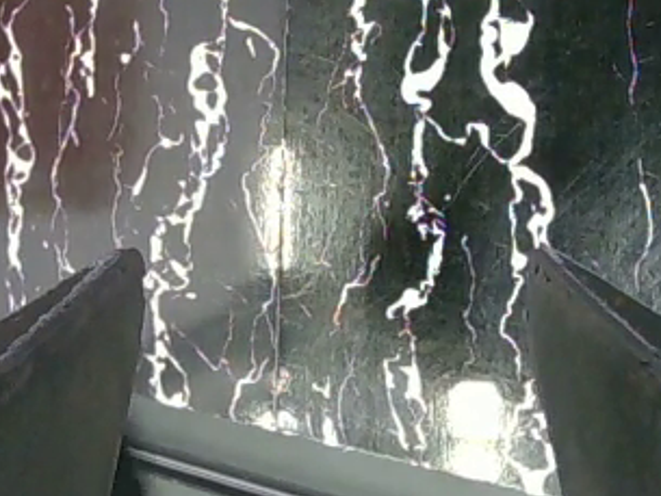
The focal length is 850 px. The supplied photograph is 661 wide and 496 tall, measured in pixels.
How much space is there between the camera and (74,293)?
0.123 metres

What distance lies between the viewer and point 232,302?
0.462 metres

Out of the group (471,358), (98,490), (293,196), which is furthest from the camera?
(293,196)

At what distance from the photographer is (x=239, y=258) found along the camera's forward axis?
17.95 inches

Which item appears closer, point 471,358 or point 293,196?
point 471,358

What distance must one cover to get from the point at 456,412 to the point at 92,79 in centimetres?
28.6

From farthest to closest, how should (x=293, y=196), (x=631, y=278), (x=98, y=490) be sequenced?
(x=293, y=196) → (x=631, y=278) → (x=98, y=490)

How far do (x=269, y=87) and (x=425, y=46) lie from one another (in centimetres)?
9.0

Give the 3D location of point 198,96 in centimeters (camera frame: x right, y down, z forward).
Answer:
(-7.2, -8.3, 46.0)

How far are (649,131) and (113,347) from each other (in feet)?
0.880

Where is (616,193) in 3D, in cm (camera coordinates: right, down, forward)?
(11.8, -2.3, 34.9)

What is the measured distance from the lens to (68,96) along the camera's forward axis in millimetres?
513

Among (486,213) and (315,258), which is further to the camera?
(315,258)

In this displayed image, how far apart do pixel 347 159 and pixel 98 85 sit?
17.7cm

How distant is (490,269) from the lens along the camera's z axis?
1.252ft

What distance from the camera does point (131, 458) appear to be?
51.4cm

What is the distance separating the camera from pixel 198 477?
1.611ft

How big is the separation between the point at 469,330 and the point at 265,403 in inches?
4.95

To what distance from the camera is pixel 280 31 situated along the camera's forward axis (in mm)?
427

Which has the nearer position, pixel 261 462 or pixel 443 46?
pixel 443 46

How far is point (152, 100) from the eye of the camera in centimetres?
47.7

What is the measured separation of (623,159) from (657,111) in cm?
2.4

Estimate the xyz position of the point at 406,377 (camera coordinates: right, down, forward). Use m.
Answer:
(0.036, 0.061, 0.411)
